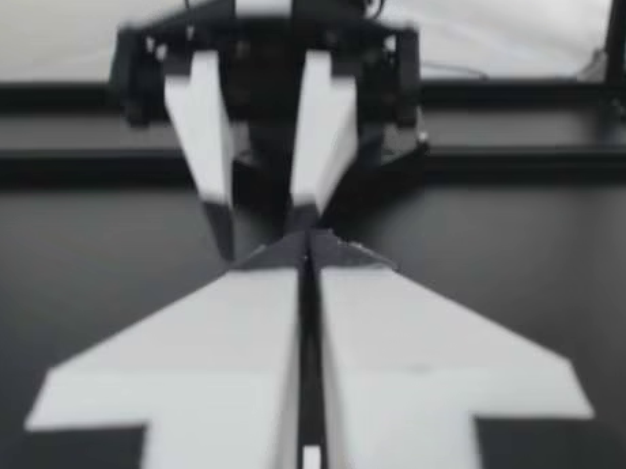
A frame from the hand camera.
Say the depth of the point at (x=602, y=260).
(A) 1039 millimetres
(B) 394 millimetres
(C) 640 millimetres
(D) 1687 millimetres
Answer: (C) 640 millimetres
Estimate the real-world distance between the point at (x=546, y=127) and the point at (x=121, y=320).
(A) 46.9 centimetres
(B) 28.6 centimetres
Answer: (A) 46.9 centimetres
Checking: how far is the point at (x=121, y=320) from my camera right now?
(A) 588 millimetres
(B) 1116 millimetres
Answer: (A) 588 millimetres
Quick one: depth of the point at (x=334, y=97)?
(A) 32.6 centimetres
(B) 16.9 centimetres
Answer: (A) 32.6 centimetres
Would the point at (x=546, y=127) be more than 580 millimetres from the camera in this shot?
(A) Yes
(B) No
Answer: (A) Yes
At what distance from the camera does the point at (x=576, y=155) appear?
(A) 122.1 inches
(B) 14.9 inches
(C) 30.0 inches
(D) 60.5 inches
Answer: (C) 30.0 inches
